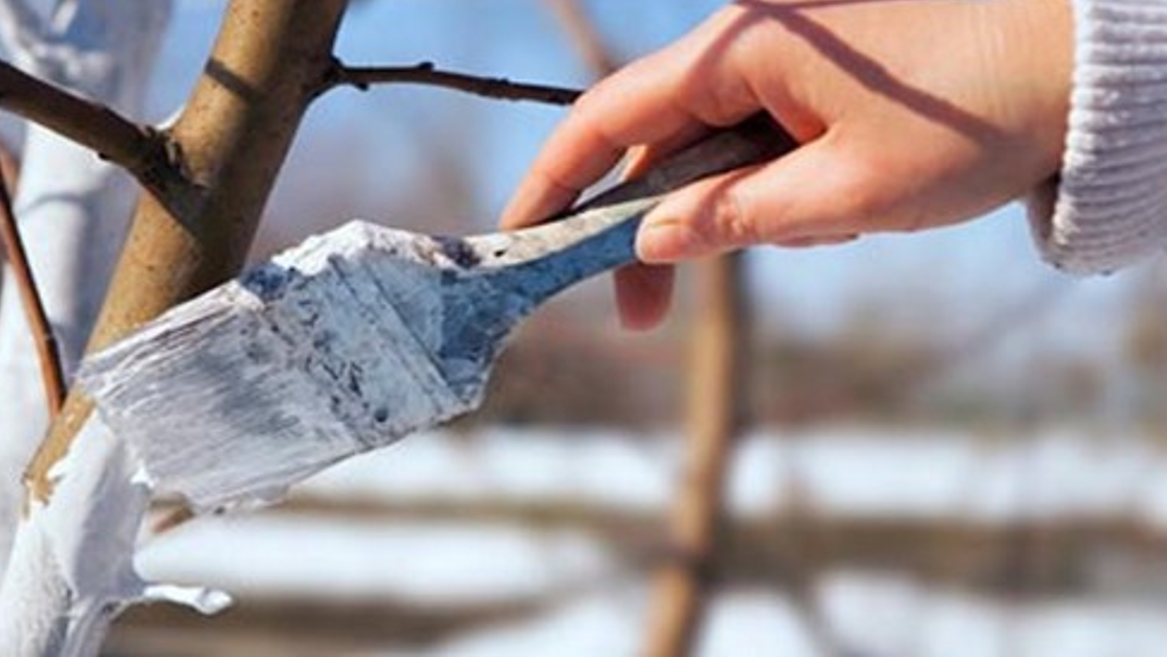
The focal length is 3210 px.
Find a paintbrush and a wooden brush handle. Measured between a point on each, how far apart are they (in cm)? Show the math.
Paintbrush: pixel (360, 336), depth ≈ 83.0 cm
Wooden brush handle: pixel (614, 217), depth ≈ 86.2 cm
Gap across the image ≈ 7.4 cm
Depth gap = 86.2 - 83.0 = 3.2 cm
Total distance = √(gap across the image² + depth gap²) = √(7.4² + 3.2²) = 8.1 cm
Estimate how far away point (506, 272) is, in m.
0.85
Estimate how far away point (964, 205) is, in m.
0.86
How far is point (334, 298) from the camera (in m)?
0.83
